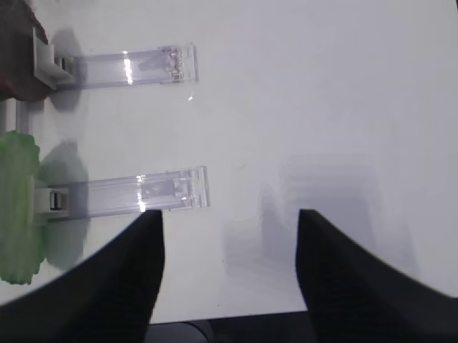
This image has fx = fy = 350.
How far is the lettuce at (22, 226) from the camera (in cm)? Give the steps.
Physical size ≈ 11.7 cm
Edges: (22, 133), (22, 284)
Size in the image = 284 − 133 = 151 px
Depth = focal length × physical size / size in the image = 350 × 11.7 / 151 = 27.1 cm
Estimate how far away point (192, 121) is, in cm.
34.2
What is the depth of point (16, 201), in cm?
25.8
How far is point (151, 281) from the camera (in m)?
0.105
